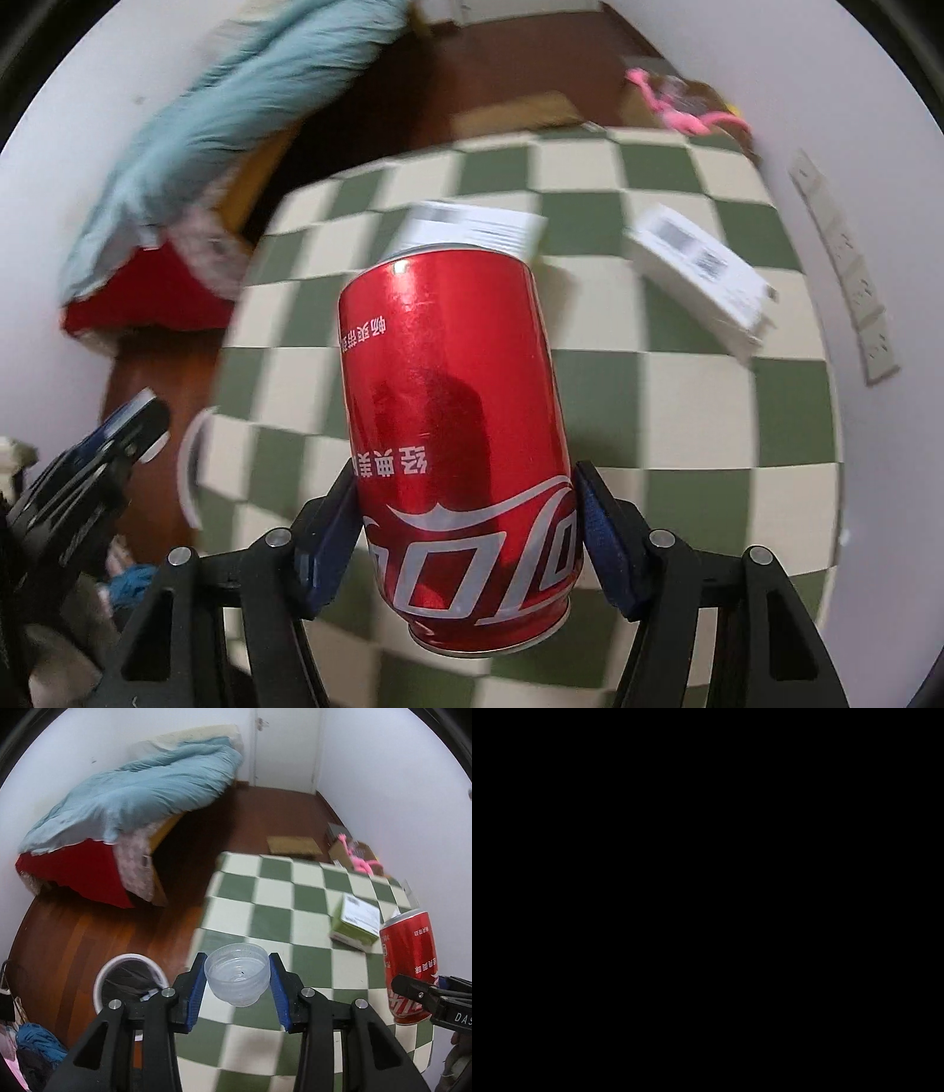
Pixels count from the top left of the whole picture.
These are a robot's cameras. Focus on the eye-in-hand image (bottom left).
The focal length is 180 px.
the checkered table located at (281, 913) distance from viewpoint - 0.344 m
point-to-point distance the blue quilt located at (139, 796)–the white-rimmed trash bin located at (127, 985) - 0.615 m
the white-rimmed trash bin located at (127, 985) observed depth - 0.492 m
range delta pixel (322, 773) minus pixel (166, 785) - 1.176 m
